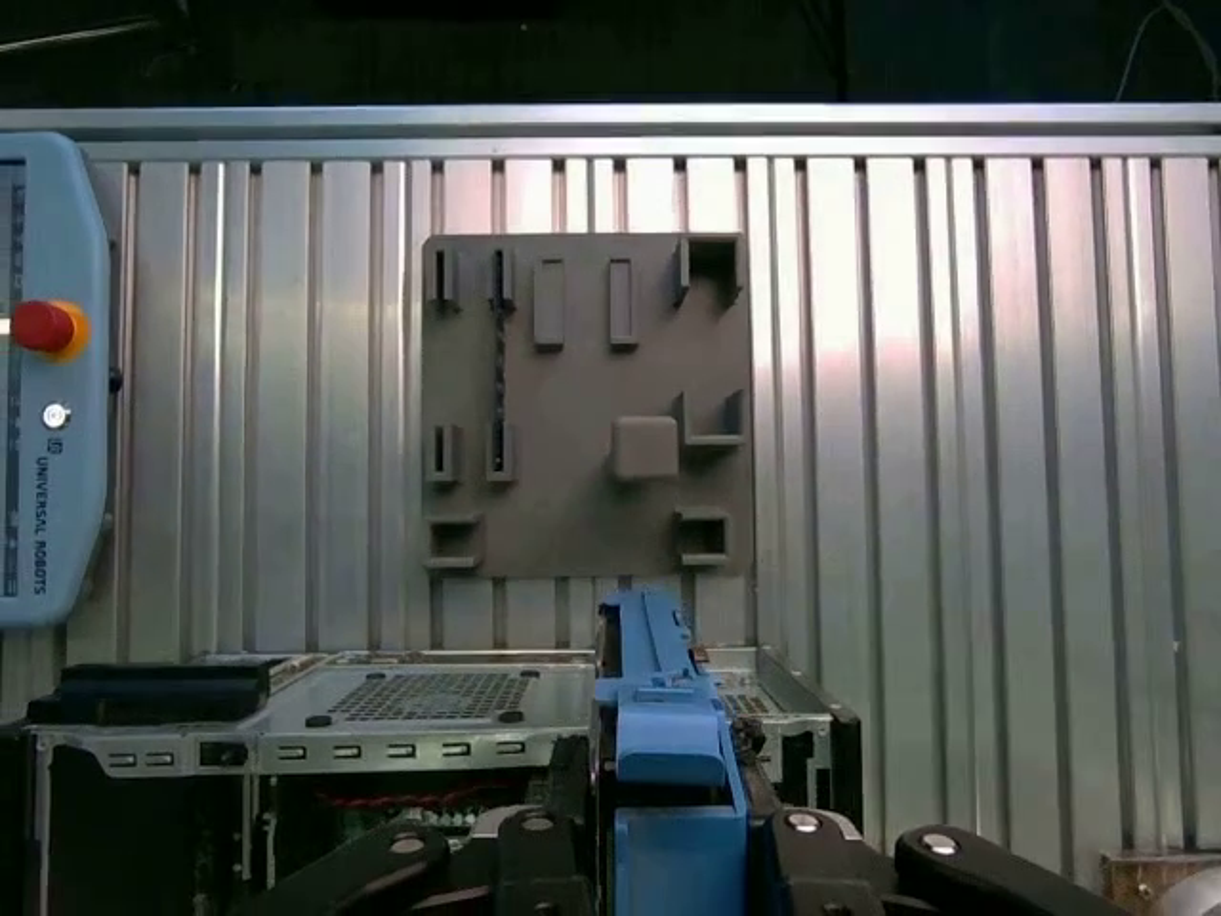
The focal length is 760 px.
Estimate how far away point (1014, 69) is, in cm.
137.1
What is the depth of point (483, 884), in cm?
10.3
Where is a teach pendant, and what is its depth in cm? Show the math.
Position in the image: (48, 380)
Edge pixels: (56, 134), (56, 623)
Size in pixels = 623 - 134 = 489 px
Physical size ~ 28.8 cm
Distance = focal length * physical size / size in pixels = 760 * 28.8 / 489 = 44.8 cm
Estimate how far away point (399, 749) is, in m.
0.303
